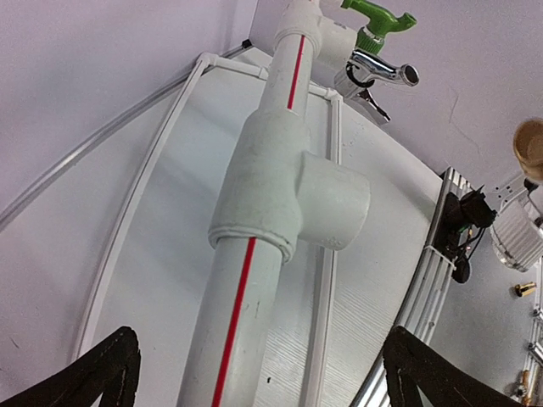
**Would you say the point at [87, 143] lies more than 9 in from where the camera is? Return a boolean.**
True

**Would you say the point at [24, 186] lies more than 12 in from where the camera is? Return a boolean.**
True

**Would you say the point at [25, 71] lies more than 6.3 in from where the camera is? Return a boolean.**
True

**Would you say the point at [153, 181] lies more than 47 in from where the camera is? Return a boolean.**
False

